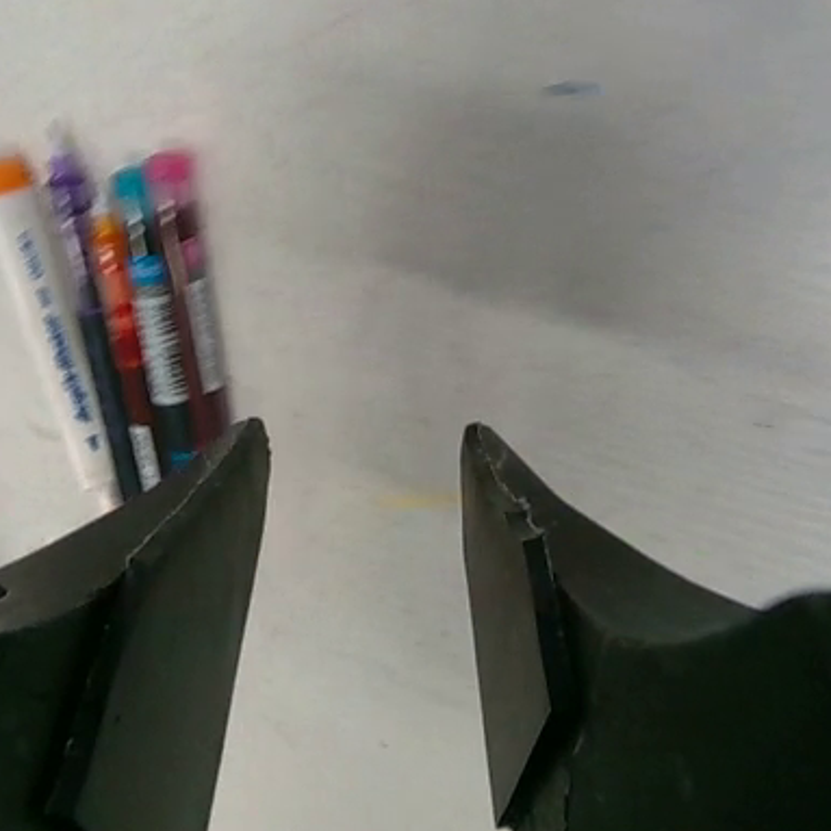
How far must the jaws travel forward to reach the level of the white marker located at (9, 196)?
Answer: 7.7 cm.
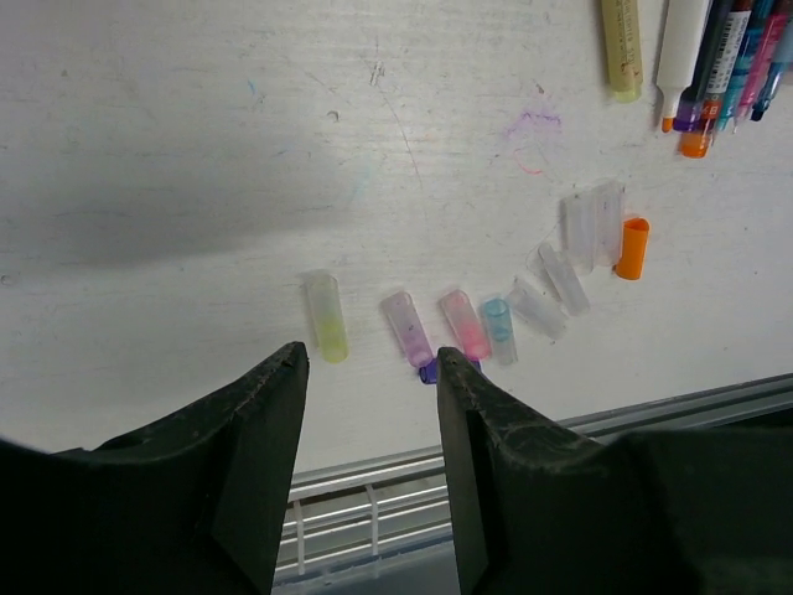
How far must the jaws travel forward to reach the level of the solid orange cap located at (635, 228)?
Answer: 9.5 cm.
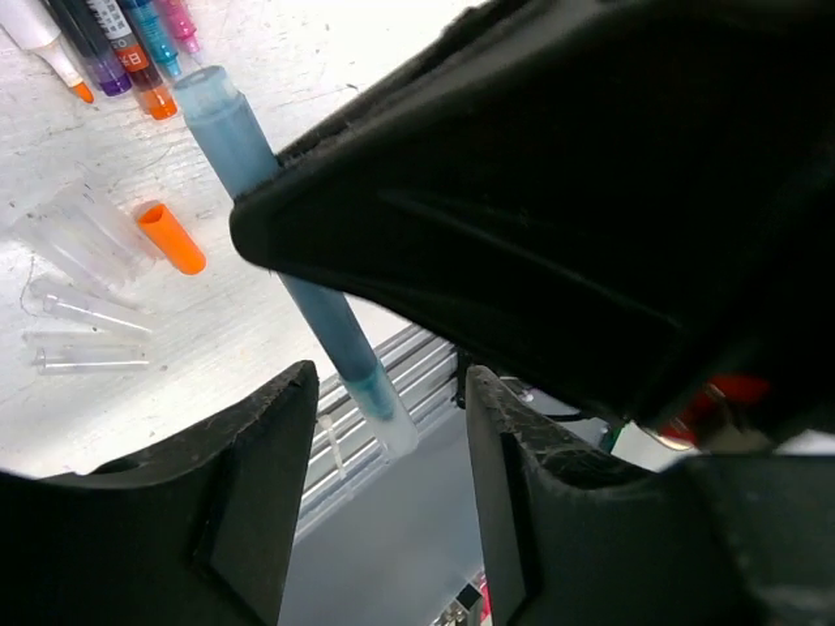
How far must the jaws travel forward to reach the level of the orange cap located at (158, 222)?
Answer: 7.2 cm.
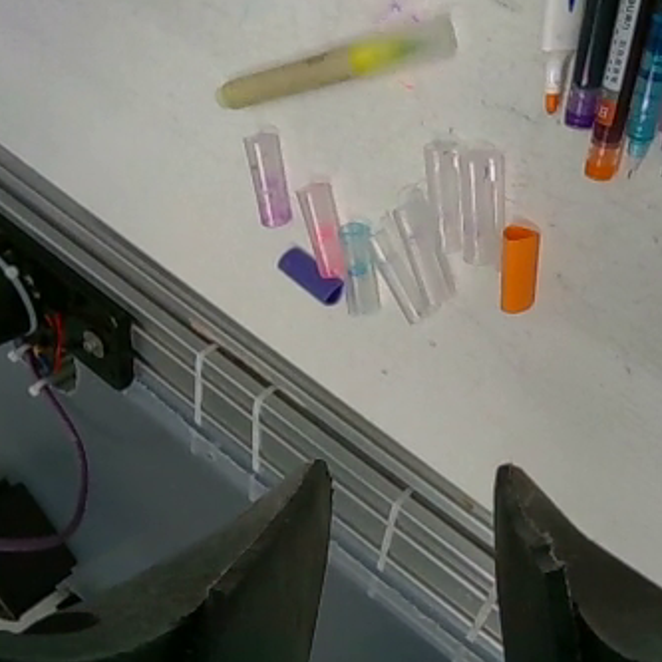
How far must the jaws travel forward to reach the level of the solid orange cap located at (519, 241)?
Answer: 13.2 cm.
